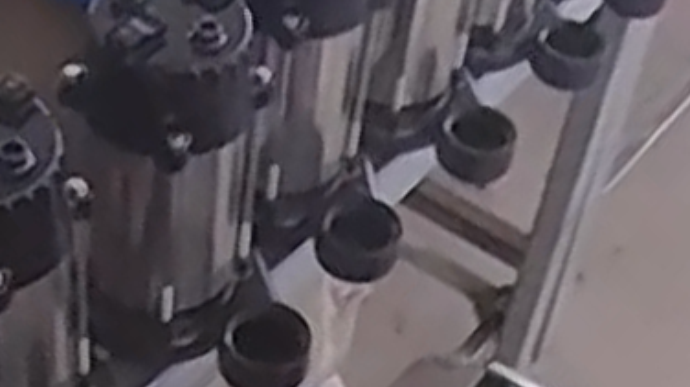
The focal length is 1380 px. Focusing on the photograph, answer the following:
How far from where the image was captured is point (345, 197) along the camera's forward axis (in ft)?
3.055

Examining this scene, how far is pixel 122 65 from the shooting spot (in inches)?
27.92

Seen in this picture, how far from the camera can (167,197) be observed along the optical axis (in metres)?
0.764

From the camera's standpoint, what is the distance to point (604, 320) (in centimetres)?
192.6

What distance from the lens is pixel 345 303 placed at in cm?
171.7

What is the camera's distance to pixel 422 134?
101.5 centimetres

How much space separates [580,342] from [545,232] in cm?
37.8

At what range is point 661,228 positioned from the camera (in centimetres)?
199.1

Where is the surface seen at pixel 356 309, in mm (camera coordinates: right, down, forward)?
(15, 145, 1734)

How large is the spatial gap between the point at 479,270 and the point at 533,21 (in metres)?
0.707

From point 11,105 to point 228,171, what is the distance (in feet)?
0.496

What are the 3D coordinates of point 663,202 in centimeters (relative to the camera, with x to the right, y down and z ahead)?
(46.3, 1.4, 201.4)

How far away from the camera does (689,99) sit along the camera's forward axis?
2121mm

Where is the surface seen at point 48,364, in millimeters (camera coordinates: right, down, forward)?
(-164, 95, 763)

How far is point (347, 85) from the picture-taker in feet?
2.955

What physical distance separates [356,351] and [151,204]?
0.981 m

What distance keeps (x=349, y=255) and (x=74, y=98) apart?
25.9 centimetres
